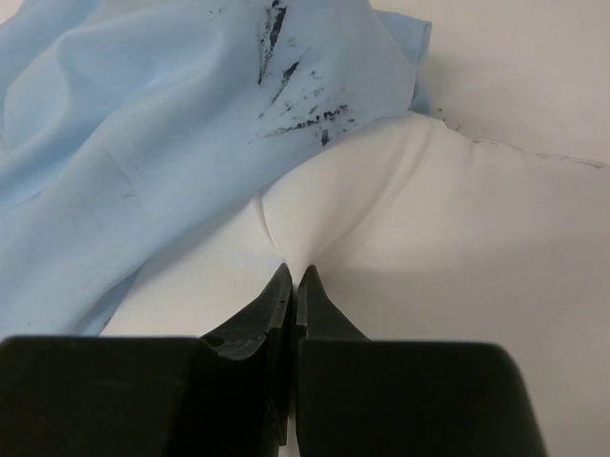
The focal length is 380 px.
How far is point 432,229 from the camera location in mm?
181

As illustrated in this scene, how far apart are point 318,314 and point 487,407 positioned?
2.55 inches

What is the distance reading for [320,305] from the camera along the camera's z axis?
0.327 feet

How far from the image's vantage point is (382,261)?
18.1 cm

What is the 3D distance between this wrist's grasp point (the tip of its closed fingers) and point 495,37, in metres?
0.276

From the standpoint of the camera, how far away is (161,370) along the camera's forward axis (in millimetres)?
32

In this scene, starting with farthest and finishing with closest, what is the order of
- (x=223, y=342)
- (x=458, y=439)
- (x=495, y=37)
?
(x=495, y=37) → (x=223, y=342) → (x=458, y=439)

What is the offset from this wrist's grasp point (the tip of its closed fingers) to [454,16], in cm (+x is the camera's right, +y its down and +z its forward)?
(12.3, -19.4, 16.0)

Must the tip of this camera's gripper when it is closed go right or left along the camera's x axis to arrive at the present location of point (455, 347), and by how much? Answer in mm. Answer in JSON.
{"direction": "right", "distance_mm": 19}

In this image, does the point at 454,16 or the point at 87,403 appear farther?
the point at 454,16

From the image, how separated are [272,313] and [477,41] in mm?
309

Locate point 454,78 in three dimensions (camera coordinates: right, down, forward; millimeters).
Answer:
(116, -121, 306)

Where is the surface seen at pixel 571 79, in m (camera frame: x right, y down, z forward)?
(0.198, -0.112, 0.284)

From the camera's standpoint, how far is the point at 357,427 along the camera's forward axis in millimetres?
29

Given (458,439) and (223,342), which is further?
(223,342)

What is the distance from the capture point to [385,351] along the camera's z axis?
0.108ft

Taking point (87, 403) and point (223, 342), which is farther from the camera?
point (223, 342)

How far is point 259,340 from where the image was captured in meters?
0.076

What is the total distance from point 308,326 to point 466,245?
122mm

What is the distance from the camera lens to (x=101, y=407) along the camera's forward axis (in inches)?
1.18

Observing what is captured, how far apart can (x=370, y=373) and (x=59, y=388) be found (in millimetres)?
26

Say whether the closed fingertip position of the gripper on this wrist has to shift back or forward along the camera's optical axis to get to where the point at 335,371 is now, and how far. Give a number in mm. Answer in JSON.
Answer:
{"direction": "back", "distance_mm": 117}

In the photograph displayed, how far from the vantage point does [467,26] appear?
0.306 m

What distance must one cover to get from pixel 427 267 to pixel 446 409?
0.515 feet

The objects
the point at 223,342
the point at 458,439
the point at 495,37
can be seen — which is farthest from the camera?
the point at 495,37

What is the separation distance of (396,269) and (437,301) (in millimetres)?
25

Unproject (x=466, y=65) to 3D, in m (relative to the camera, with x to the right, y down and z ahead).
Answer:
(0.126, -0.132, 0.304)
